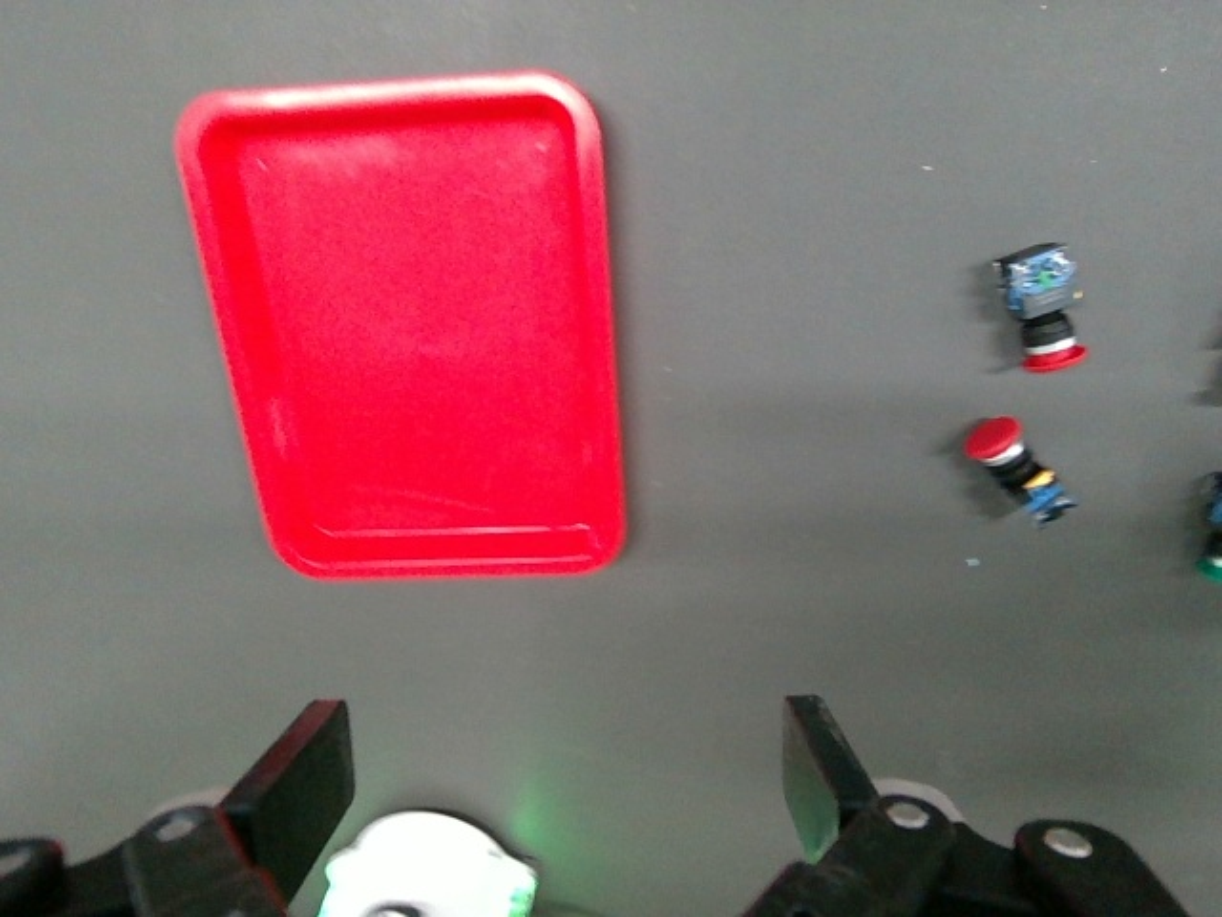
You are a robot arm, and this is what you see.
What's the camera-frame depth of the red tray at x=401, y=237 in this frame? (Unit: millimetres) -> 495 millimetres
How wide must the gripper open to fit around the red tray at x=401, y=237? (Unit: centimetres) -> 26.6 centimetres
